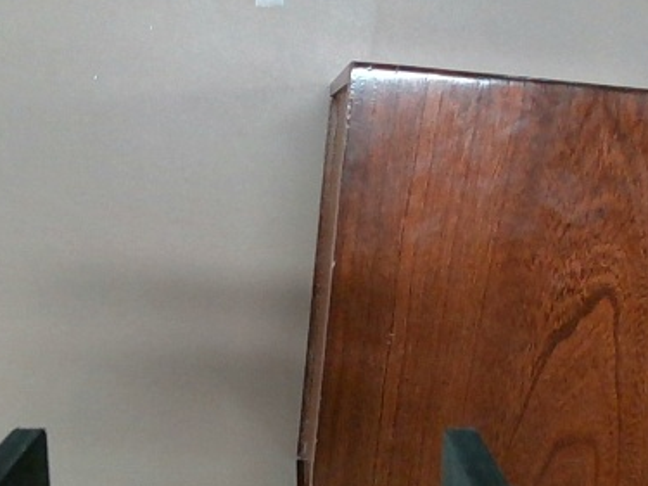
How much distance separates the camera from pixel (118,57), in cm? Maybe 55.2 cm.
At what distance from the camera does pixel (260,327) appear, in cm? Its depth is about 59.9 cm.
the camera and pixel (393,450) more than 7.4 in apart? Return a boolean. true
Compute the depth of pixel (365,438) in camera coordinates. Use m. Maybe 0.398 m.
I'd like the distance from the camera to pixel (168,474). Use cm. I'd say 61.7 cm.
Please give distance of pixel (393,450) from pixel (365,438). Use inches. ~0.7 in
